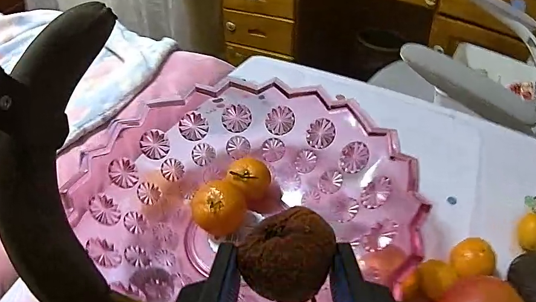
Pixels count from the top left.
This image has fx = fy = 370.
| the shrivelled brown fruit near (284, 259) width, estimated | 26 mm |
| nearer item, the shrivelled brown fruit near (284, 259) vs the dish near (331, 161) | The shrivelled brown fruit |
